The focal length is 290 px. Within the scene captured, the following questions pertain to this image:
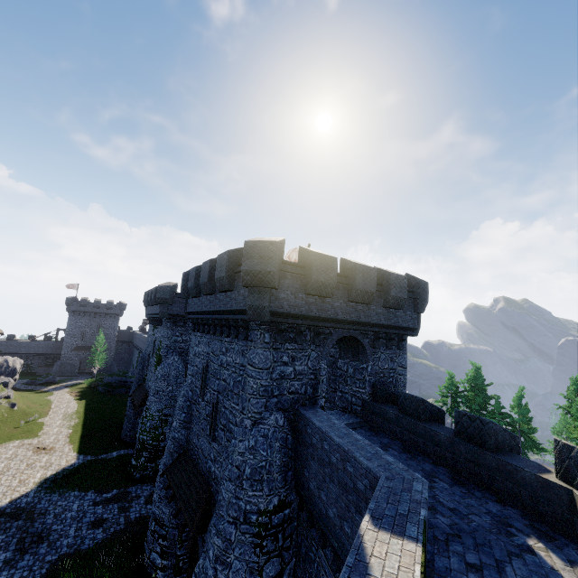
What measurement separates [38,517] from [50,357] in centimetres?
5919

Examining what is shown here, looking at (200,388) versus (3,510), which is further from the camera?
(3,510)

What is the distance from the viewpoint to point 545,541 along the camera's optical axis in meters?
6.45

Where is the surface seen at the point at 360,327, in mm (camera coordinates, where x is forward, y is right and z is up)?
(14180, 3523, -1883)

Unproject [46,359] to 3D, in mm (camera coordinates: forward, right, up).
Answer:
(64750, -54329, -15884)

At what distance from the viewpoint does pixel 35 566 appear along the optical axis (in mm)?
15547

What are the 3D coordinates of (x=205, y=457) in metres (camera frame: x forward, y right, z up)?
(14.34, -4.14, -8.36)

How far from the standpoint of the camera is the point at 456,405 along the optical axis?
44312 millimetres

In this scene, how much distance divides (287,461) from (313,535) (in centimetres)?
252

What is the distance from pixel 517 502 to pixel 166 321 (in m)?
27.5

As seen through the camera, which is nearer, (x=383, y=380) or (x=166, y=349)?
(x=383, y=380)

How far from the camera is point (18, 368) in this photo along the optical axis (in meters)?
41.9

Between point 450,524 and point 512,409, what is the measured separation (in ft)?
132

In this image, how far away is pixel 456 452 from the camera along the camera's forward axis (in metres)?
9.55

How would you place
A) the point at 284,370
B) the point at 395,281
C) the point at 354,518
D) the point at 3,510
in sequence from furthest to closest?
1. the point at 3,510
2. the point at 395,281
3. the point at 284,370
4. the point at 354,518

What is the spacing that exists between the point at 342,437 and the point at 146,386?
93.6 feet

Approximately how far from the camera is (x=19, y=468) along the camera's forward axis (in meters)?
24.4

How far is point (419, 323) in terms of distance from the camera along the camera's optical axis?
16.6 metres

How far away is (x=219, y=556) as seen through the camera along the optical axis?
1016 centimetres

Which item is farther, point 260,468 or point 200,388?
point 200,388

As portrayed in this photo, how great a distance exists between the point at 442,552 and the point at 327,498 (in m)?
3.80

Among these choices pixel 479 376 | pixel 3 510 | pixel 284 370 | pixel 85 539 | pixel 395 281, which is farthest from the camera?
pixel 479 376

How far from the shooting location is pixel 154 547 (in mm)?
15977
